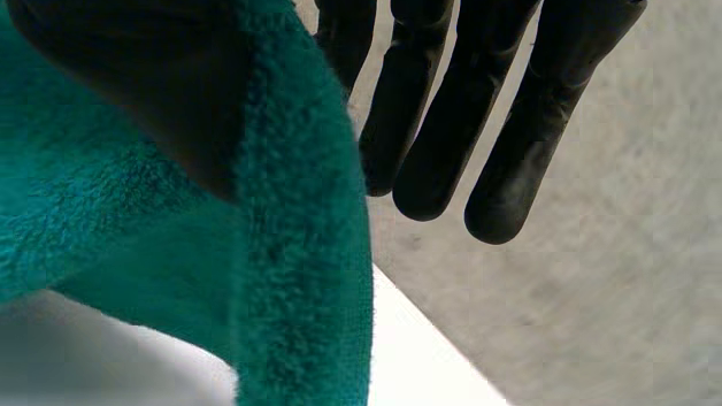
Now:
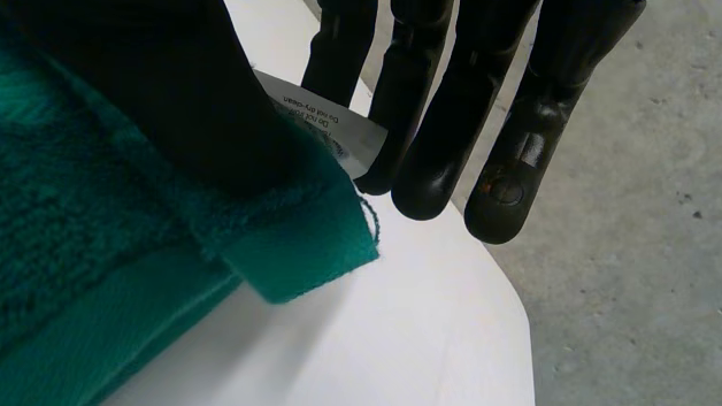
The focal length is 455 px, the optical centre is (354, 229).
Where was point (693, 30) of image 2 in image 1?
[670, 270]
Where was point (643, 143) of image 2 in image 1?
[657, 351]
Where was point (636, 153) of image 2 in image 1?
[654, 359]
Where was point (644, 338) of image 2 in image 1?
out of view
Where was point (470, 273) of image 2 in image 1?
out of view
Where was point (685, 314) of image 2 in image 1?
out of view
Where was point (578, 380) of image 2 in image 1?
out of view
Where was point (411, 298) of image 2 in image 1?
out of view
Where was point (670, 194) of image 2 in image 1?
[695, 391]
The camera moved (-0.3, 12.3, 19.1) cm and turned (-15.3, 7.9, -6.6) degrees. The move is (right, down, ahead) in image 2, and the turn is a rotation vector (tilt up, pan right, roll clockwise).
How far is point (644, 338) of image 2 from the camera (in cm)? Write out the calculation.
In image 1: out of view, so can't triangulate
Estimated depth ≈ 54.0 cm
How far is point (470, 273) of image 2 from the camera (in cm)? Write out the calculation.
In image 1: out of view, so can't triangulate
Estimated depth ≈ 47.2 cm
